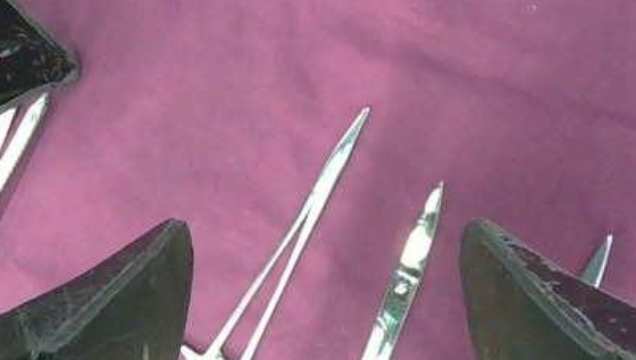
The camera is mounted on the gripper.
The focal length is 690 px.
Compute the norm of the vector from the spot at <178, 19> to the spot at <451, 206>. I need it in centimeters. 15.7 centimeters
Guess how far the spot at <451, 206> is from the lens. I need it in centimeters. 29.2 centimeters
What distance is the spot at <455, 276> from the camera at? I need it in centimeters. 28.8 centimeters
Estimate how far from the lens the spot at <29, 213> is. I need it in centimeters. 33.2 centimeters
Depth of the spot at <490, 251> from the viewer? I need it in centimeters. 12.1 centimeters
